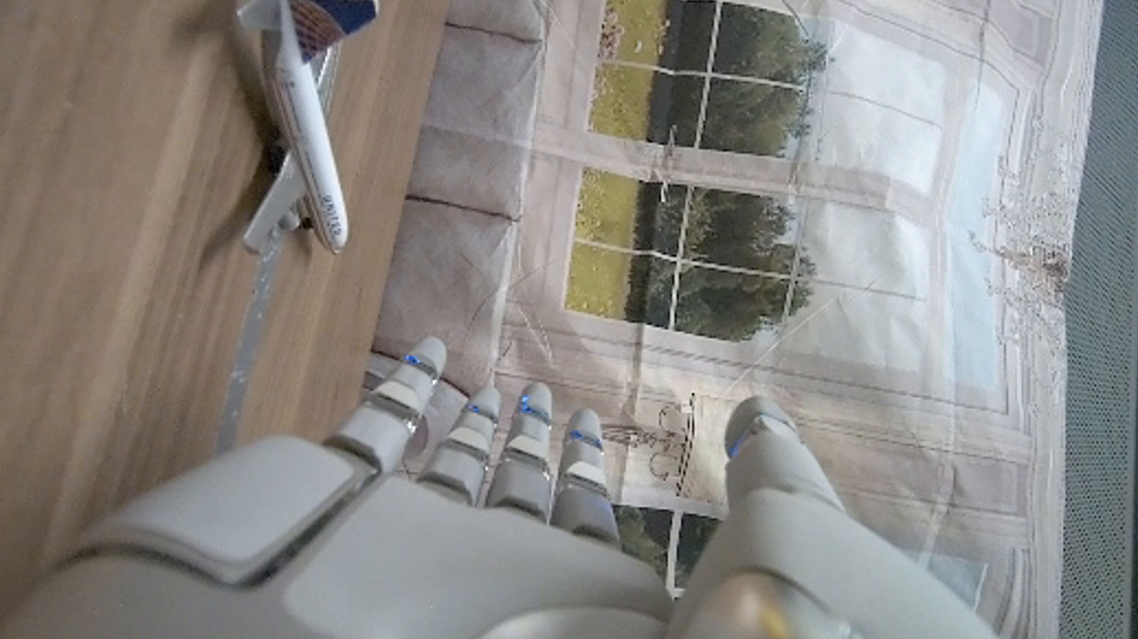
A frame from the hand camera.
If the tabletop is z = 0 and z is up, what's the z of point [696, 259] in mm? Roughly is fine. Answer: 329
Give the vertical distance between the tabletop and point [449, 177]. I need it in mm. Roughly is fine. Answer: 40
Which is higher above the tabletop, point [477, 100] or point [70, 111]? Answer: point [477, 100]
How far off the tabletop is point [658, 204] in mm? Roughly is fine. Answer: 273
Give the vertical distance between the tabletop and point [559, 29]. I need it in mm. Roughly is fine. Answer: 125
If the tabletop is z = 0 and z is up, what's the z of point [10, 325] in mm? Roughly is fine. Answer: 0
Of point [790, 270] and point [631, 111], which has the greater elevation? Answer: point [790, 270]
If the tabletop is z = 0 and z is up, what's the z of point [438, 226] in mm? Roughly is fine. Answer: 39
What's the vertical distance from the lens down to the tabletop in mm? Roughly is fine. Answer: 103
